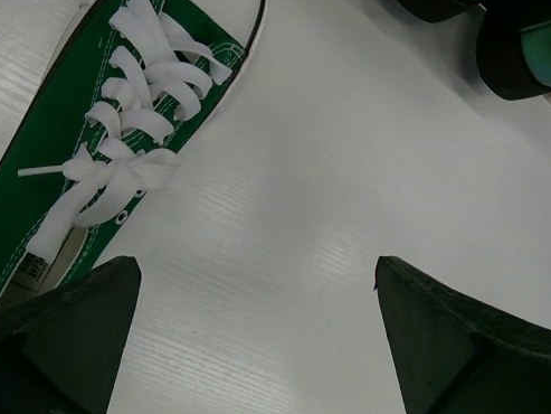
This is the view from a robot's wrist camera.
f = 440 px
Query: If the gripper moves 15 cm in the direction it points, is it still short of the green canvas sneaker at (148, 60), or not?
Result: No.
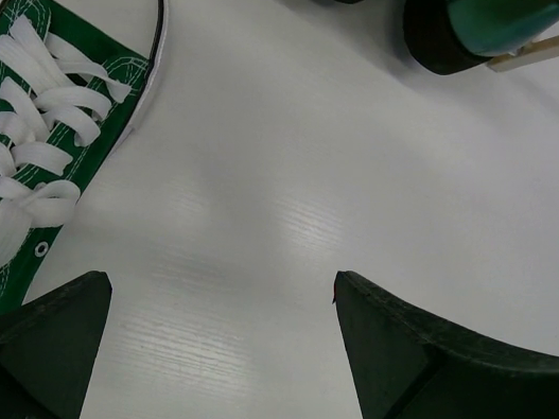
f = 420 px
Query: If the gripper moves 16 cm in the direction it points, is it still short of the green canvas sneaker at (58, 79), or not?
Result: No.
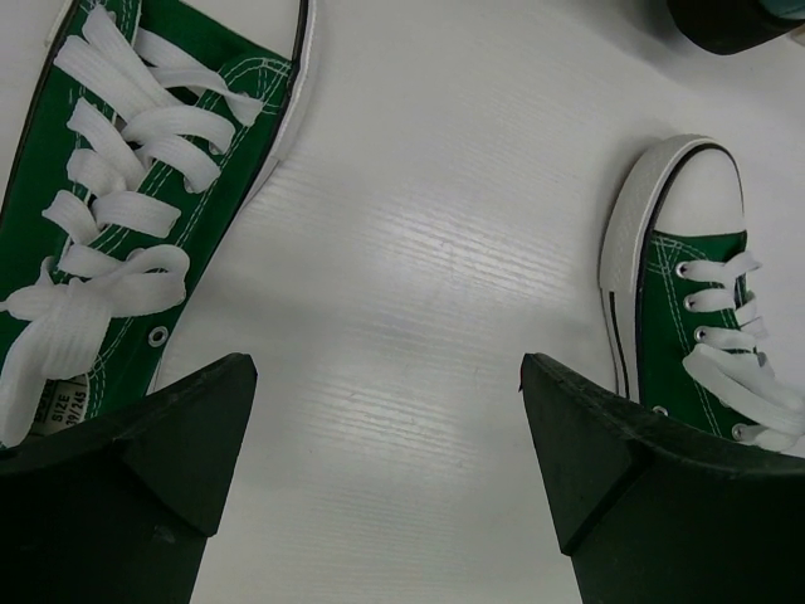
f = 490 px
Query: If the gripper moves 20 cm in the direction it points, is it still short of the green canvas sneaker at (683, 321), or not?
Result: No.
